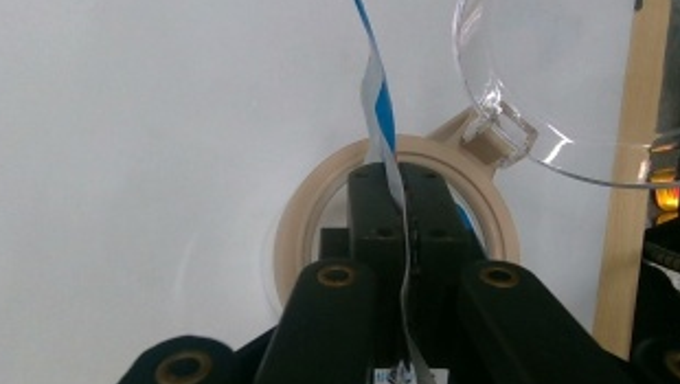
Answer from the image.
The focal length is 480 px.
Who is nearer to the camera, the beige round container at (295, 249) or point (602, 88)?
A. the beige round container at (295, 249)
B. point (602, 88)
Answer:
A
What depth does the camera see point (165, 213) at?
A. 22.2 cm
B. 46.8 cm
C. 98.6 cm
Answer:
A
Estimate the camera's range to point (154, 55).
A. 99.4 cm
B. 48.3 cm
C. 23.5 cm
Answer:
C
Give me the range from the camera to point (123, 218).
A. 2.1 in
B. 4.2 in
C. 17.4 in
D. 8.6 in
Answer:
D
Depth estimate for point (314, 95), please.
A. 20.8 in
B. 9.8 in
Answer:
B
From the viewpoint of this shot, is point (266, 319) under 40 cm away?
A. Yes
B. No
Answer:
A
